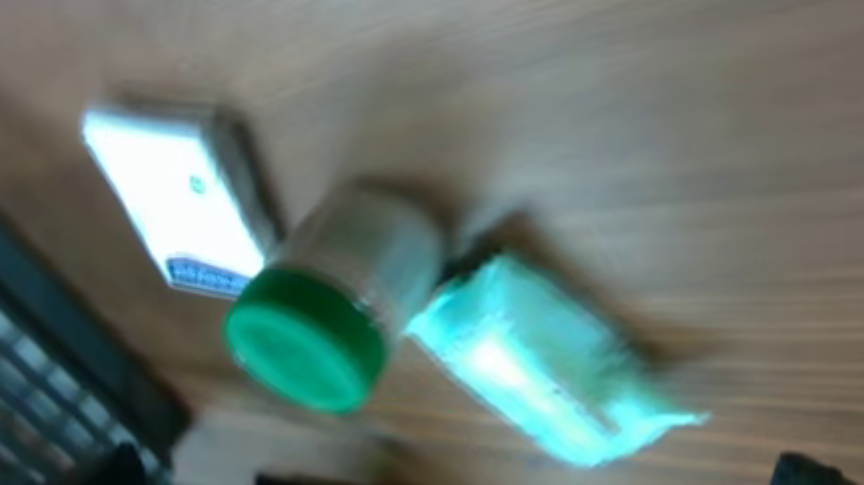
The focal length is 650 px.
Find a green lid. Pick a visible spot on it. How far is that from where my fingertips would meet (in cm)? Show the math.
Where the fingertips would meet: pixel (453, 481), depth ≈ 9.5 cm
Green lid: pixel (304, 336), depth ≈ 23.9 cm
Forward = object depth - fingertip depth = 23.9 - 9.5 = 14.4 cm
Right of the fingertips ≈ -5.5 cm
Down from the fingertips ≈ 0.0 cm
Total distance = sqrt(forward^2 + right^2 + down^2) = sqrt(14.4^2 + (-5.5)^2 + 0.0^2) = 15.4 cm
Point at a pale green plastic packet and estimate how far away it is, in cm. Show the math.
Location: (537, 356)
Edge pixels: (447, 284), (647, 443)
Apparent span = sqrt((647 - 447)^2 + (443 - 284)^2) = 256 px
Real span ≈ 11.3 cm
Depth = focal length * real span / apparent span = 650 * 11.3 / 256 = 28.7 cm
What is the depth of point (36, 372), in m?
0.50
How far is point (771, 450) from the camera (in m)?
0.31
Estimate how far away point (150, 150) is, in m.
0.30
